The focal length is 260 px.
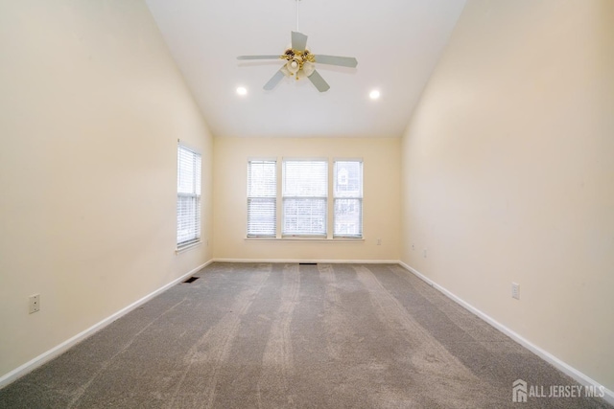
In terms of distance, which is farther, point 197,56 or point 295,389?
point 197,56

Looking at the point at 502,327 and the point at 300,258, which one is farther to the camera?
the point at 300,258

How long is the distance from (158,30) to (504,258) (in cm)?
446

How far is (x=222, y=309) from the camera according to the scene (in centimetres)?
271

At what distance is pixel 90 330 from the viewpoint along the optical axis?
2143mm

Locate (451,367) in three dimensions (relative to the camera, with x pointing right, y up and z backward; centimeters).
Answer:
(97, -110, -172)

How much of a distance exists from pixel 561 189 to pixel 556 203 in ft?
0.34

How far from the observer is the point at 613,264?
143cm

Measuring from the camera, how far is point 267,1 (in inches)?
114

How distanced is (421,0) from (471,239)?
2.71 metres

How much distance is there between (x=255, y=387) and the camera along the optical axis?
1.53m

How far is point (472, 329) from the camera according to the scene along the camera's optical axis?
7.42ft

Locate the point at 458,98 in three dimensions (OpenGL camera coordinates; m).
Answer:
(1.76, 1.24, -2.98)

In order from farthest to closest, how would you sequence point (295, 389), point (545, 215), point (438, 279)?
point (438, 279) → point (545, 215) → point (295, 389)

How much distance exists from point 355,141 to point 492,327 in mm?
3629

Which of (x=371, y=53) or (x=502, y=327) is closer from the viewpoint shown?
(x=502, y=327)

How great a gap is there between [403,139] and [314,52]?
235 centimetres

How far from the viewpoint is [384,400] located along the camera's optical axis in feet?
4.67

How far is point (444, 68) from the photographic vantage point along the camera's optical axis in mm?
3295

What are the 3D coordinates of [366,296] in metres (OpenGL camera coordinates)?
(0.72, -1.13, -3.13)

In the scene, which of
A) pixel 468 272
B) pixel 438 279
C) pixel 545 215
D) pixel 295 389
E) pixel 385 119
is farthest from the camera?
pixel 385 119

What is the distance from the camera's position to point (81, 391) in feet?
4.90

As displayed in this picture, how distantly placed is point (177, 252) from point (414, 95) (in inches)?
168
